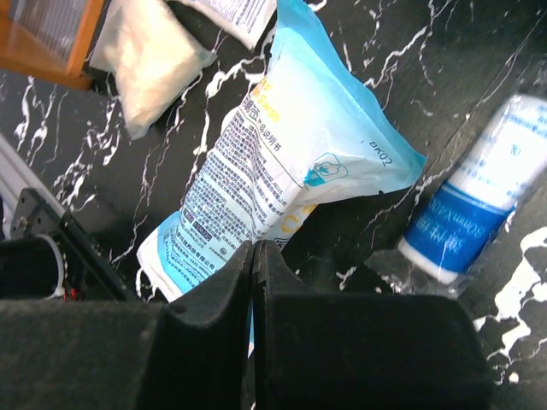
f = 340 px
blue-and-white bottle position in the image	x=479, y=214
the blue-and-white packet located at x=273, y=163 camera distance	0.126 metres
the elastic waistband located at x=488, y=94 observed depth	Elastic waistband not visible
